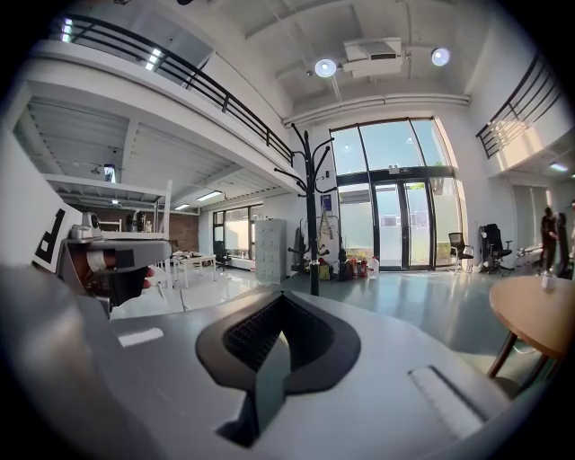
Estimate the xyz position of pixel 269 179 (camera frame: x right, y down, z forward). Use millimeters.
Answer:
(-377, -1083, 3019)

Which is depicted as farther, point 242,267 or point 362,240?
point 242,267

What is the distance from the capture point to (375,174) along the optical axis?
325.5 centimetres

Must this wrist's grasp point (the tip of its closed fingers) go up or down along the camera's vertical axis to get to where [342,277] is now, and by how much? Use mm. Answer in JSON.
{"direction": "down", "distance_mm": 1160}

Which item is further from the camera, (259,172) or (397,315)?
(259,172)

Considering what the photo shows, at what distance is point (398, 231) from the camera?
3018 mm

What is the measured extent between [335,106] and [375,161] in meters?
2.015

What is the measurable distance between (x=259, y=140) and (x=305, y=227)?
2318 millimetres

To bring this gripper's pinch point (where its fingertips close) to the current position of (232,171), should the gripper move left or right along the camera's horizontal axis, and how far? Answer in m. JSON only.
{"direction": "left", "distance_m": 1.146}

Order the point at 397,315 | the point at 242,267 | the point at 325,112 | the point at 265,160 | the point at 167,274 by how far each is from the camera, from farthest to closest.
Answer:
the point at 242,267
the point at 325,112
the point at 265,160
the point at 397,315
the point at 167,274

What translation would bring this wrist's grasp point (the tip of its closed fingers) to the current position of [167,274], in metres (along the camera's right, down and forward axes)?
(-1.182, 0.431, 0.955)

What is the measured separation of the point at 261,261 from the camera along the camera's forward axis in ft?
12.976

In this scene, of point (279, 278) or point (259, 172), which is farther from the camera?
point (279, 278)

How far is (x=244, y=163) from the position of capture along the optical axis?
2.234 metres

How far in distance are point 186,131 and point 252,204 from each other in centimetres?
378.9

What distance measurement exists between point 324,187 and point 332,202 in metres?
0.516

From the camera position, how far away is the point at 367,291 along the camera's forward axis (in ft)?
7.325

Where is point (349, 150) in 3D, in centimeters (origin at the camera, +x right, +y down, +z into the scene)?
(191.1, -231.3, 362.1)

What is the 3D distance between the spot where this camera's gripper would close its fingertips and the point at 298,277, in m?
3.524

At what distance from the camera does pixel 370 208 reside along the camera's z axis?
3351 millimetres

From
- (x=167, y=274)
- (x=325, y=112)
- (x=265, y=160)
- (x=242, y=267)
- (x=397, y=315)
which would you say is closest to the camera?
(x=167, y=274)

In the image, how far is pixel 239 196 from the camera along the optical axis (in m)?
5.036

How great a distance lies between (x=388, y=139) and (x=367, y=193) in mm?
1861

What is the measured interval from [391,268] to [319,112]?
4.984 meters

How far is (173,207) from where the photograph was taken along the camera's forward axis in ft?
15.605

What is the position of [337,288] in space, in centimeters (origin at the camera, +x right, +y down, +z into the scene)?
(104.3, 128.4, 254.2)

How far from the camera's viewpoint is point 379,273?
3.101m
